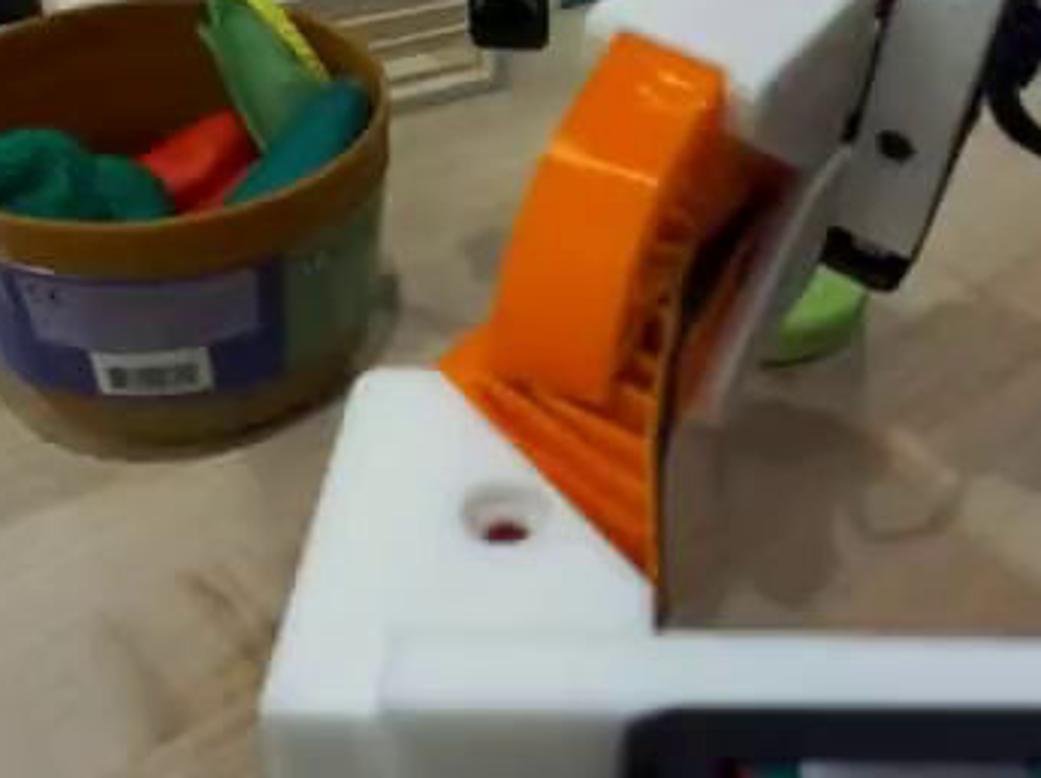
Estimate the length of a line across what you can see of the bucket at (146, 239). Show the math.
Physical size ≈ 15.6 cm
Opposite edges: (132, 2), (169, 450)
Apparent size = √((169 - 132)² + (450 - 2)²) = 450 px
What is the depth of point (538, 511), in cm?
12.0
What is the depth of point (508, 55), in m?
0.579
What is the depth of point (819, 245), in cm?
23.8
